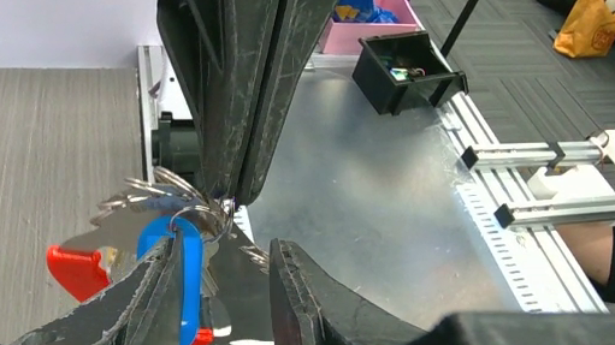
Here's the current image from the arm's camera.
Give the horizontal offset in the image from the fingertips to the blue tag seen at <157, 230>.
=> left by 0.021 meters
